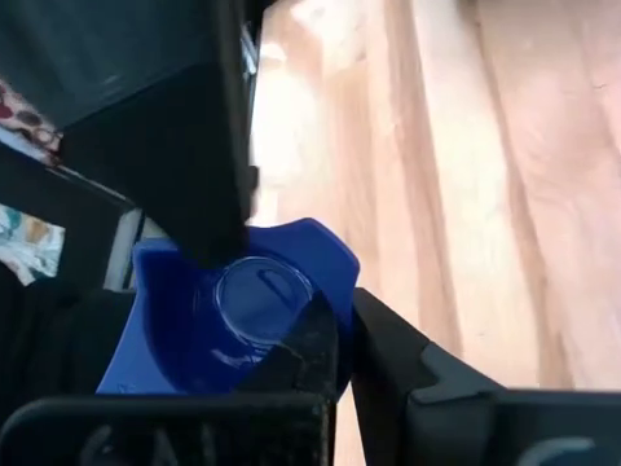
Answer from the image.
Given the spot at pixel (575, 67) and the spot at pixel (95, 319), return the one farther from the camera.
The spot at pixel (95, 319)

Given the spot at pixel (3, 166) and the spot at pixel (242, 338), return the one farther from the camera.
The spot at pixel (3, 166)

Given the spot at pixel (205, 35) and the spot at pixel (39, 244), return the one farther from the camera.
The spot at pixel (39, 244)

How far from the camera would you say the spot at pixel (53, 180) is?
2157 millimeters

Tell me how far it is between the spot at pixel (242, 338) and the spot at pixel (575, 67).
258 millimeters

need distance the spot at pixel (205, 35) to the spot at pixel (53, 180)
2506 millimeters

